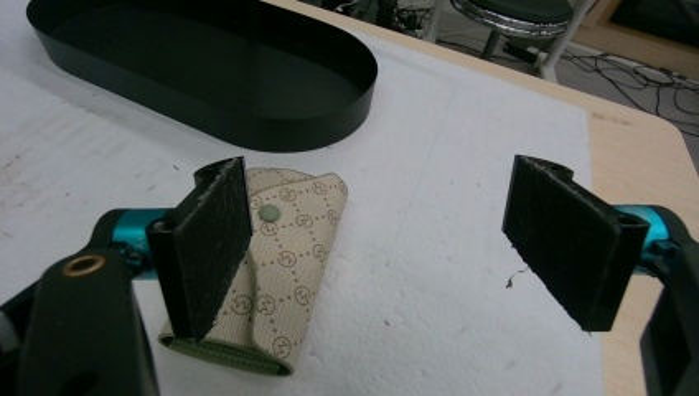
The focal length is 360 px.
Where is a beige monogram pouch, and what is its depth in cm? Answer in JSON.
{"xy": [253, 340], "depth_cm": 14.0}
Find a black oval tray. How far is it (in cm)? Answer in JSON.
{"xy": [246, 70], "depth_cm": 31.4}
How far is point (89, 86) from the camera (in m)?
0.27
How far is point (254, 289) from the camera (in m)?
0.15
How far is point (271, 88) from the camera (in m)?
0.30
